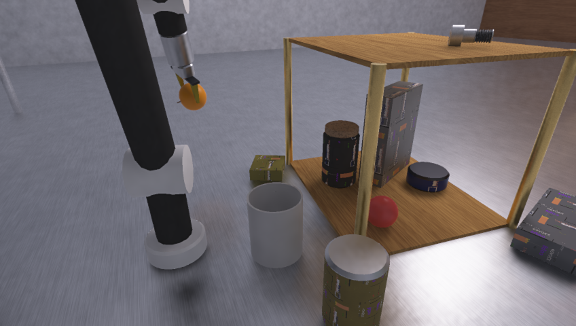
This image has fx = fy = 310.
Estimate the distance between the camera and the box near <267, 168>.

73.4 centimetres

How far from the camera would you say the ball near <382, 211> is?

53.3 centimetres

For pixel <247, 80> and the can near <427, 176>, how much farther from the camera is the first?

109.7 centimetres

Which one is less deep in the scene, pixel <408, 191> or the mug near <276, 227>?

The mug near <276, 227>

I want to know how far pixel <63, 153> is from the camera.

89.8 centimetres

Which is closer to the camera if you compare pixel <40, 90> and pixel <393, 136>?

Pixel <393, 136>

